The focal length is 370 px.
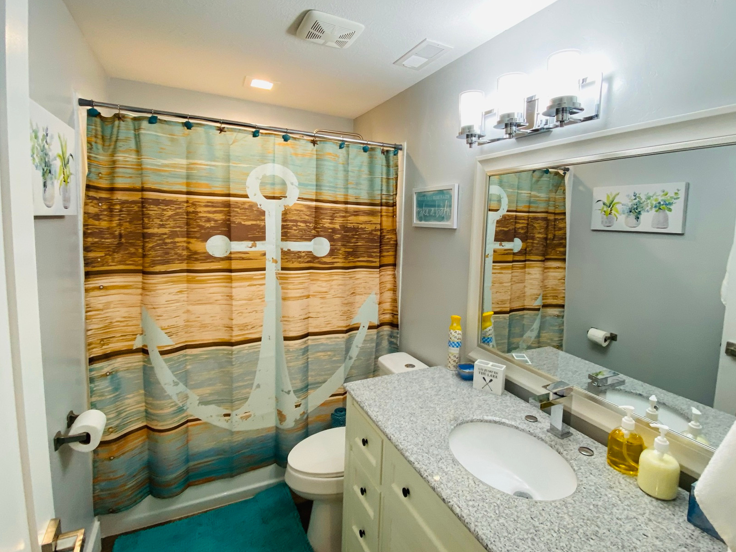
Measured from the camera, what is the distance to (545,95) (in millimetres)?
1167

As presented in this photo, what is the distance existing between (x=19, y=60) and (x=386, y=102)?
2.04 metres

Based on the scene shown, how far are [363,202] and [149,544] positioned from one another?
6.66 ft

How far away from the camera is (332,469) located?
1763 mm

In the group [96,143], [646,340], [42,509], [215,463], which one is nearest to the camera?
[42,509]

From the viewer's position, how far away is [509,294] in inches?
60.4

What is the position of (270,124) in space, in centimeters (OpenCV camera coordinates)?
(-65, -105, 258)

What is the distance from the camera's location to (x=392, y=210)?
2301 millimetres

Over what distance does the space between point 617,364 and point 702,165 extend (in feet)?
2.04

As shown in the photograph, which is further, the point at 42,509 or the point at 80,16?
the point at 80,16

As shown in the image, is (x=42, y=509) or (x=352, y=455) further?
(x=352, y=455)

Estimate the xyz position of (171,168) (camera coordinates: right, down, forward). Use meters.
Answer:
(-0.93, -0.52, 1.85)

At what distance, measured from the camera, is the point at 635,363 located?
106cm

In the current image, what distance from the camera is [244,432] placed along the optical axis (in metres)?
2.17

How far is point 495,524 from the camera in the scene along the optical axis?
85 cm

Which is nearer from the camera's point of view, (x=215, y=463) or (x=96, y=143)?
(x=96, y=143)

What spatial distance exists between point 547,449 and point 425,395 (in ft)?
1.56

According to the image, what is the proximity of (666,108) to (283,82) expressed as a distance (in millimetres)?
1835

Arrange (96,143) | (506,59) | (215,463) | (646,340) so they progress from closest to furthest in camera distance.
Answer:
(646,340) < (506,59) < (96,143) < (215,463)

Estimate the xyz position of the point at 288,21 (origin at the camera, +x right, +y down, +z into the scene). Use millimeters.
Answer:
(-305, -1013, 1455)

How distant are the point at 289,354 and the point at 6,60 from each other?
1.82 metres

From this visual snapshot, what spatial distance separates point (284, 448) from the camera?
2.24m

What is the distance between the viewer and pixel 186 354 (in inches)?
78.4
